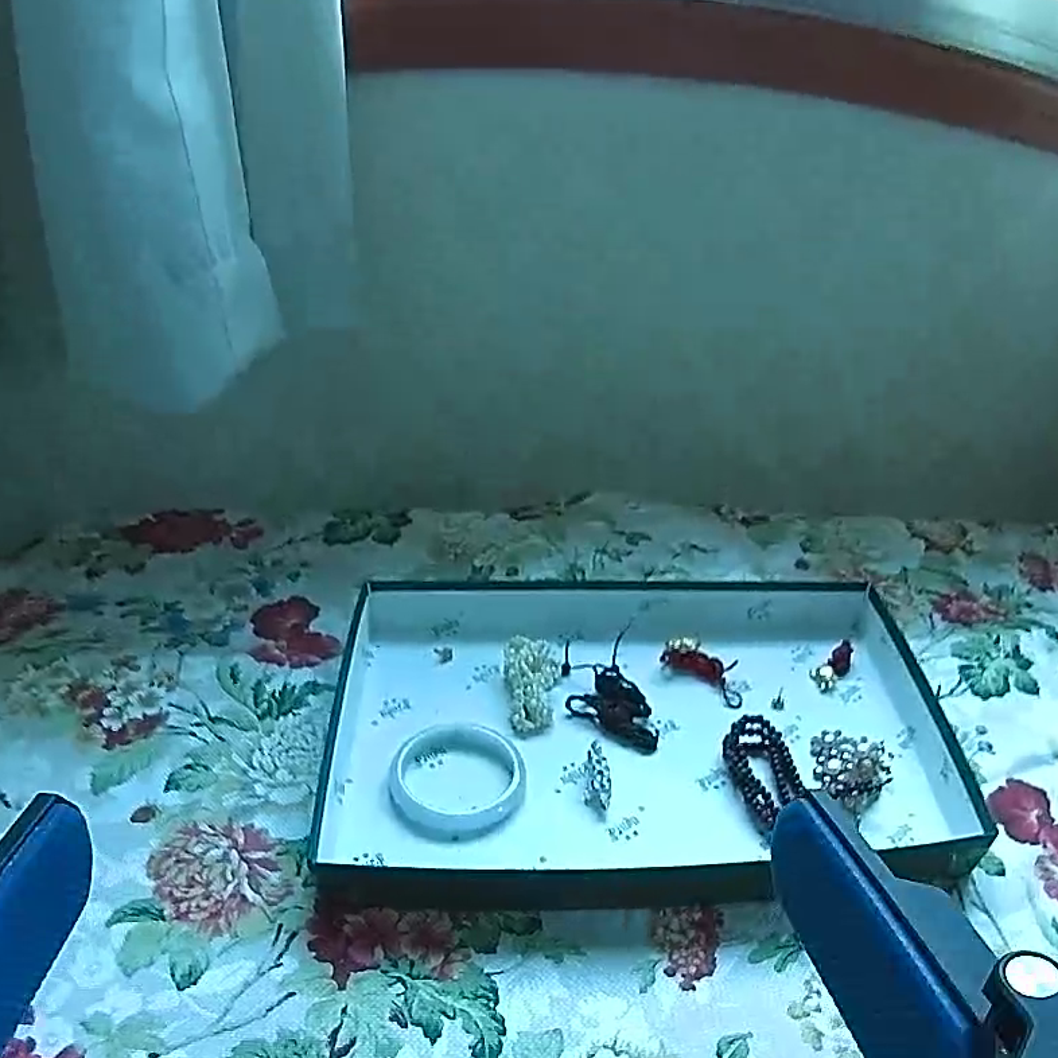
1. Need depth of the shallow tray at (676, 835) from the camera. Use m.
0.383 m
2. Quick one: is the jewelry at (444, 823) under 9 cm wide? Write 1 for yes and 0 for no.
1
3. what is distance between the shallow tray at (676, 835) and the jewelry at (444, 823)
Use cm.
11.5 cm
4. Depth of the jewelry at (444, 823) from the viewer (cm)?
39.1 cm
